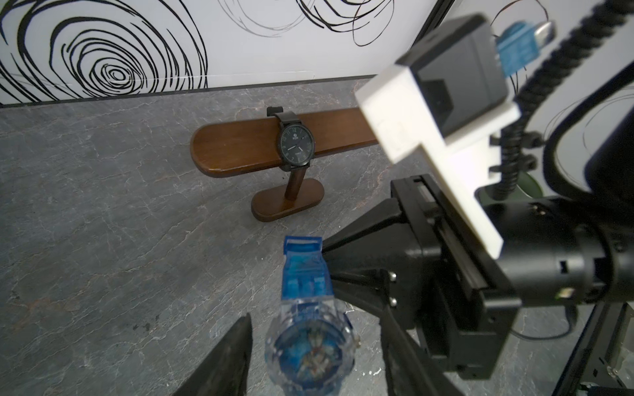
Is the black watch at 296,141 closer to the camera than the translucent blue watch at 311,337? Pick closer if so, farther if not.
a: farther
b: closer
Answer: a
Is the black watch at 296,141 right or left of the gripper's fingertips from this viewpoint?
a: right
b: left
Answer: b
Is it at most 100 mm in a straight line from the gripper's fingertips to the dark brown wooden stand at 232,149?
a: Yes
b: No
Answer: b
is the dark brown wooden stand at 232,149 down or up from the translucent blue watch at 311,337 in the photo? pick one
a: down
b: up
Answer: b
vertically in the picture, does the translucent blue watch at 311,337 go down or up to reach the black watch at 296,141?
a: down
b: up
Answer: b
